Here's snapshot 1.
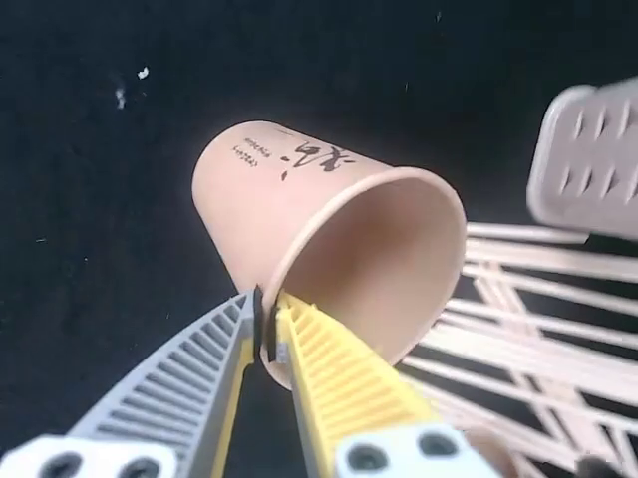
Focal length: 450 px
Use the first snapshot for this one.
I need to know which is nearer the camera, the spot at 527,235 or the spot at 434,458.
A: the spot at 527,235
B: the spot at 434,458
B

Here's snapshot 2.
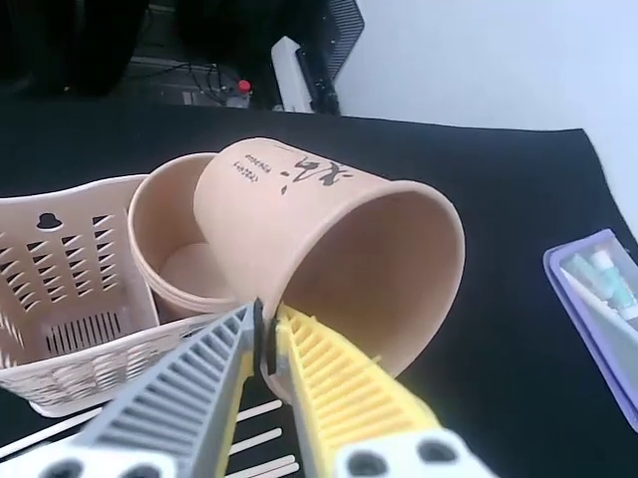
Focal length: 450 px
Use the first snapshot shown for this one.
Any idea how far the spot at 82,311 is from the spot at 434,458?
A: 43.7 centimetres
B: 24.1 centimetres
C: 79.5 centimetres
B

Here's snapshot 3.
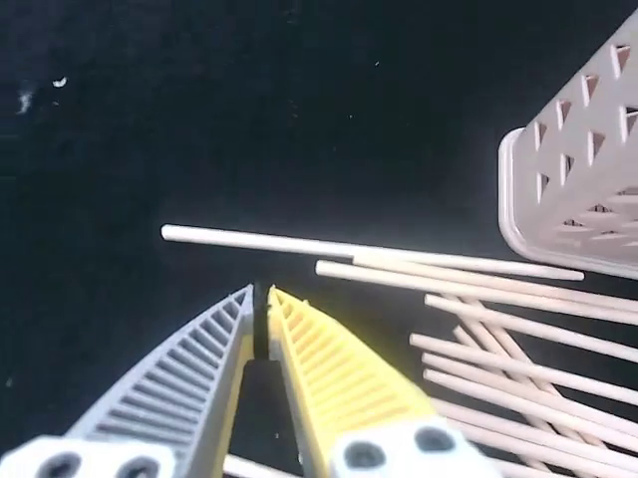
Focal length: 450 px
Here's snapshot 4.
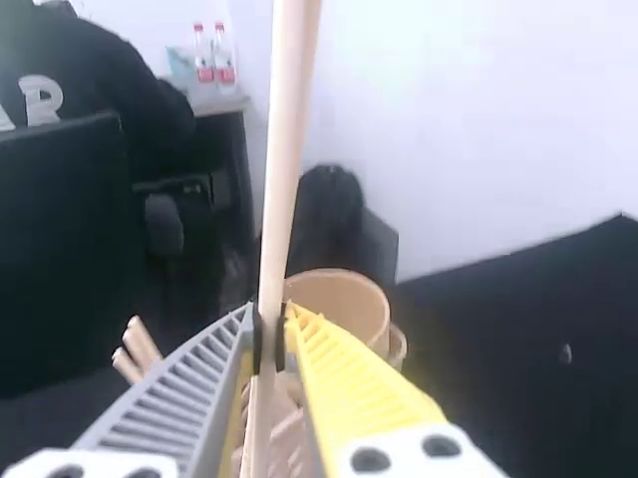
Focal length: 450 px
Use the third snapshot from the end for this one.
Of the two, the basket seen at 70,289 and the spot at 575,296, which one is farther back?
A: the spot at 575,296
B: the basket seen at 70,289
A

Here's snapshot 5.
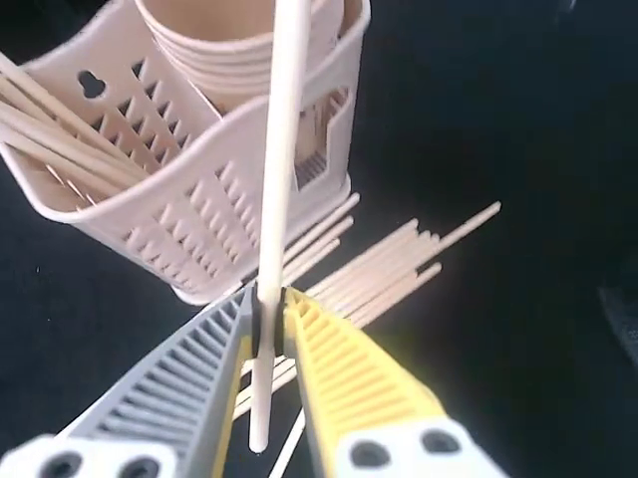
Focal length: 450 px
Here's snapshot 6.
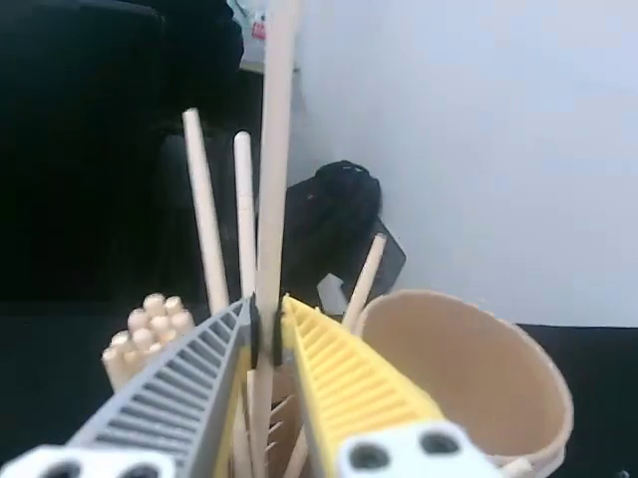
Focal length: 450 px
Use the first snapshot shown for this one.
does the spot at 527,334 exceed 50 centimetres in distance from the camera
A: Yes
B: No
B

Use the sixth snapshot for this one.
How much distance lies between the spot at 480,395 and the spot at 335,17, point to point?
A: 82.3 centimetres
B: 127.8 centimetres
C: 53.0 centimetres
B

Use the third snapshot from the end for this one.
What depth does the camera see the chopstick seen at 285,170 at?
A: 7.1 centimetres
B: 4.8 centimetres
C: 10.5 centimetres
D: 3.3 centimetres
C

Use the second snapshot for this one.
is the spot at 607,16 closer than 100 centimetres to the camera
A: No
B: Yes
B

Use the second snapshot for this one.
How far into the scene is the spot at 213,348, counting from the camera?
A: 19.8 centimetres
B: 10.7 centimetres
B

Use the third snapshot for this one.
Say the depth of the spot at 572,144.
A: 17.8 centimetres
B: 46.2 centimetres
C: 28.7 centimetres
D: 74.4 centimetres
A

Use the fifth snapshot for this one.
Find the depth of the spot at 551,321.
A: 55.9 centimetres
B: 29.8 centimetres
B

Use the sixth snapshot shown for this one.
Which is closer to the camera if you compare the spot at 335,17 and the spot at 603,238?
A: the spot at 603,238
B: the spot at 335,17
A

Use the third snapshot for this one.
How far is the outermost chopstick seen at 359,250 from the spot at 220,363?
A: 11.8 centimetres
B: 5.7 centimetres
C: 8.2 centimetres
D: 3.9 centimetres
A

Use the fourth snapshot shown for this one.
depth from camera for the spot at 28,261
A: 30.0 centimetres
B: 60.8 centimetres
B

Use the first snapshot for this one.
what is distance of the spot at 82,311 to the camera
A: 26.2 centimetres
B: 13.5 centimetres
A

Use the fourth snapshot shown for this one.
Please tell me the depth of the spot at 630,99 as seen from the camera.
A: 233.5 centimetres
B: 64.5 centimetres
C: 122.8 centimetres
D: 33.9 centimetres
B

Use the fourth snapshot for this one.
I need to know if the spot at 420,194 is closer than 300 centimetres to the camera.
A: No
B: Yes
B

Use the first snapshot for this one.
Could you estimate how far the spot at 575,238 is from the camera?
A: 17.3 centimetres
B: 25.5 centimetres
B

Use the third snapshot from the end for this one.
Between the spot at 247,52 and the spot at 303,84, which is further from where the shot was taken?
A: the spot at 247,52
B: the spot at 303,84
A

